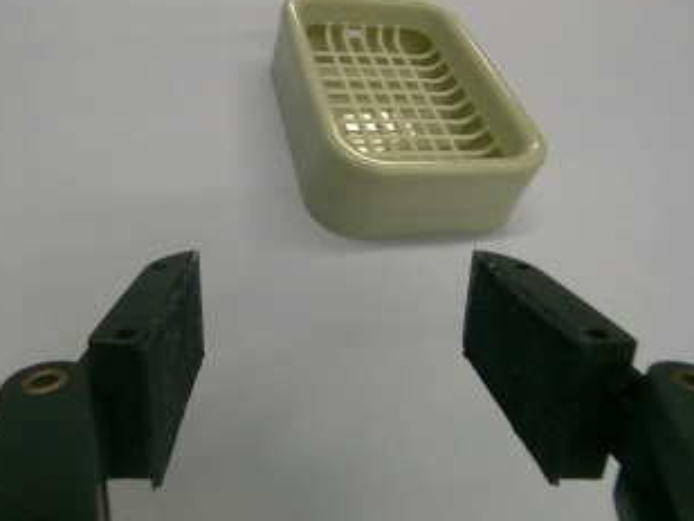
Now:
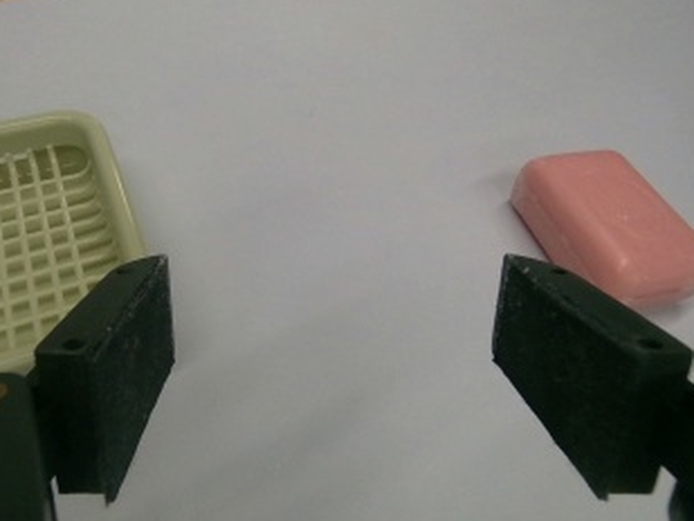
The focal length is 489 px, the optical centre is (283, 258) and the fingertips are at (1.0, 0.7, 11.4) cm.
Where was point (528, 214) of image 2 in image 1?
out of view
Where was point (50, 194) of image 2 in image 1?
[401, 66]
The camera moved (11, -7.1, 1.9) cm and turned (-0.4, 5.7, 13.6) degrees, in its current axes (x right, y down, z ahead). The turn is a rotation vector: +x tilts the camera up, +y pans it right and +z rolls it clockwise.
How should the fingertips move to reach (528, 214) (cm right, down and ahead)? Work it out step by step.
Match in image 1: out of view, so can't triangulate
Depth ~ 23.0 cm
Right of the camera = (x - centre x) * depth / focal length = (528 - 283) * 23.0 / 489 = 11.5 cm
Down from the camera = (y - centre y) * depth / focal length = (214 - 258) * 23.0 / 489 = -2.1 cm
Offset = (right, down, depth) - fingertips = (11.5, -2.1, 23.0) - (1.0, 0.7, 11.4) = (10.5, -2.8, 11.6) cm
Between the fingers? no
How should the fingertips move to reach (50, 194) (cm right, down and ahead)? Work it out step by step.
Match in image 1: (401, 66)
Lens distortion: small
Corrected for the turn = (401, 66) rotated by (0.4, -5.7, -13.6) degrees = (303, 48)
Parallax in x = 303 - 50 = 253 px
Pixels from centre = 303 - 283 = 20 px
Depth = (focal length * move right - pixels from centre * move ahead) / parallax = (489 * 11 - 20 * 1.9) / 253 = (5379 - 38) / 253 = 5341 / 253 = 21.1 cm
Right of the camera = (x - centre x) * depth / focal length = (50 - 283) * 21.1 / 489 = -10.1 cm
Down from the camera = (y - centre y) * depth / focal length = (194 - 258) * 21.1 / 489 = -2.8 cm
Offset = (right, down, depth) - fingertips = (-10.1, -2.8, 21.1) - (1.0, 0.7, 11.4) = (-11.1, -3.5, 9.7) cm
Between the fingers? no
